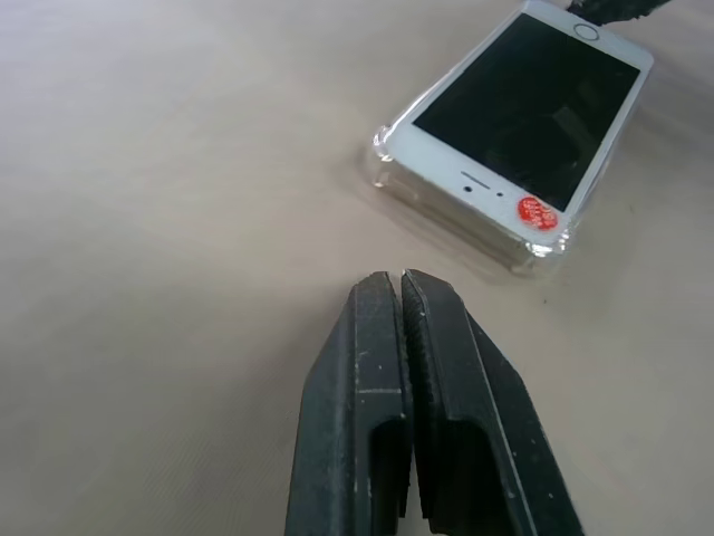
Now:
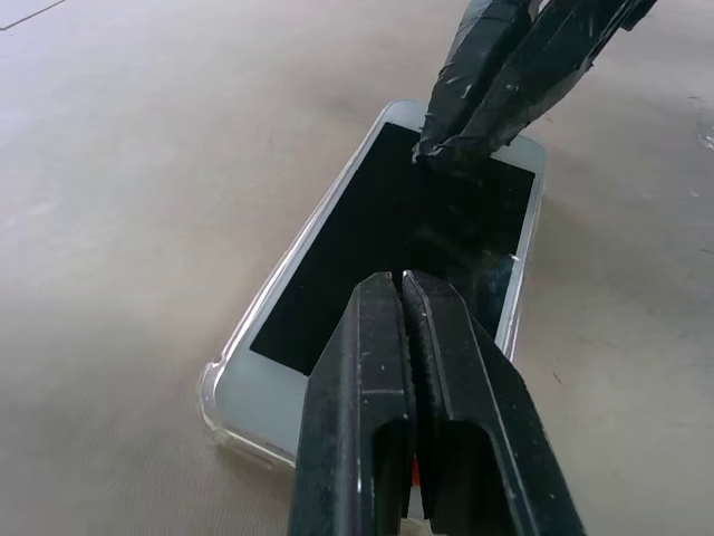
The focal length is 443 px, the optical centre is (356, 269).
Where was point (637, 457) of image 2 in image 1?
[655, 273]
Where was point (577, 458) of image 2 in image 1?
[607, 261]
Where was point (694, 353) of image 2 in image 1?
out of view
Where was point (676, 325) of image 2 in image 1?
[710, 210]
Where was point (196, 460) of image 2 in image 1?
[332, 194]
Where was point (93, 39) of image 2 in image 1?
out of view
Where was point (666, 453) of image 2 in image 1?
[678, 277]
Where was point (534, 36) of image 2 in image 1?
out of view
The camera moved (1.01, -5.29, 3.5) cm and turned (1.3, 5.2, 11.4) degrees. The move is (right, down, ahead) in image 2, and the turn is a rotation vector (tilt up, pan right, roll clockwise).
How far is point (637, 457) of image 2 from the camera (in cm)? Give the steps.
In image 1: (655, 273)
Lens distortion: small
With the camera's turn undone = (655, 273) rotated by (-1.3, -5.2, -11.4) degrees = (596, 230)
Shift in y = 230 - 457 = -227 px
Pixels from centre = 230 - 269 = -39 px
Depth = (focal length * move down - pixels from centre * move ahead) / shift = (443 * (-5.29) - (-39) * 3.5) / (-227) = (-2343.47 - (-136.5)) / (-227) = -2206.97 / (-227) = 9.7 cm
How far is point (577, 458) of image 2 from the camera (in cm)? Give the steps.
In image 1: (607, 261)
Lens distortion: small
With the camera's turn undone = (607, 261) rotated by (-1.3, -5.2, -11.4) degrees = (551, 228)
Shift in y = 228 - 458 = -230 px
Pixels from centre = 228 - 269 = -41 px
Depth = (focal length * move down - pixels from centre * move ahead) / shift = (443 * (-5.29) - (-41) * 3.5) / (-230) = (-2343.47 - (-143.5)) / (-230) = -2199.97 / (-230) = 9.6 cm
